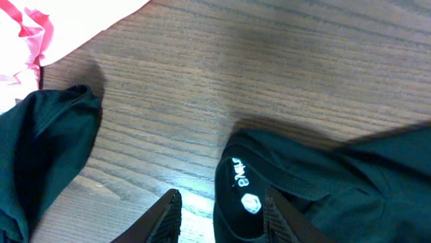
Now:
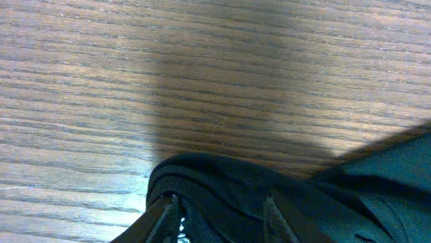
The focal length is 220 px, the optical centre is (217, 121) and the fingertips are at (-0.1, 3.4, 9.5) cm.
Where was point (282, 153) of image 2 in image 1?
[315, 133]
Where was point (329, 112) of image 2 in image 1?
[349, 109]
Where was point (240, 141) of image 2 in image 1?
[287, 122]
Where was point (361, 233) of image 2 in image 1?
[357, 187]
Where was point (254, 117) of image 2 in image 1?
[298, 108]
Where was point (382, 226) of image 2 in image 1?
[373, 184]
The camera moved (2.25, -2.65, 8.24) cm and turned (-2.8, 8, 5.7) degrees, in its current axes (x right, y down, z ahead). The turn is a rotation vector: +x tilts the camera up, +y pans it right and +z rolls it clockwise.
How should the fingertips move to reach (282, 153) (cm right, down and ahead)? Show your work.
Same point in image 1: (315, 133)
Lens distortion: small
With the camera's turn undone = (315, 133) rotated by (2.8, -8, -5.7) degrees = (280, 114)
Shift in y = 114 − 153 = -39 px
Pixels from centre = 114 − 121 = -7 px
Depth = (focal length × move down − pixels from centre × move ahead) ÷ shift = (220 × (-2.65) − (-7) × 8.24) ÷ (-39) = (-583 − (-57.68)) ÷ (-39) = -525.32 ÷ (-39) = 13.5 cm
Right of the camera = (x − centre x) × depth ÷ focal length = (282 − 217) × 13.5 ÷ 220 = 4.0 cm
Down from the camera = (y − centre y) × depth ÷ focal length = (153 − 121) × 13.5 ÷ 220 = 2.0 cm
From the fingertips = (right, down, depth) − fingertips = (4.0, 2.0, 13.5) − (-0.1, 3.4, 9.5) = (4.1, -1.4, 4.0) cm
Between the fingers? no
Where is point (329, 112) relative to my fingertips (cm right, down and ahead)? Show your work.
Same point in image 1: (349, 109)
Lens distortion: small
With the camera's turn undone = (349, 109) rotated by (2.8, -8, -5.7) degrees = (309, 89)
Shift in y = 89 − 112 = -23 px
Pixels from centre = 89 − 121 = -32 px
Depth = (focal length × move down − pixels from centre × move ahead) ÷ shift = (220 × (-2.65) − (-32) × 8.24) ÷ (-23) = (-583 − (-263.68)) ÷ (-23) = -319.32 ÷ (-23) = 13.9 cm
Right of the camera = (x − centre x) × depth ÷ focal length = (329 − 217) × 13.9 ÷ 220 = 7.1 cm
Down from the camera = (y − centre y) × depth ÷ focal length = (112 − 121) × 13.9 ÷ 220 = -0.6 cm
From the fingertips = (right, down, depth) − fingertips = (7.1, -0.6, 13.9) − (-0.1, 3.4, 9.5) = (7.2, -4.0, 4.4) cm
Between the fingers? no
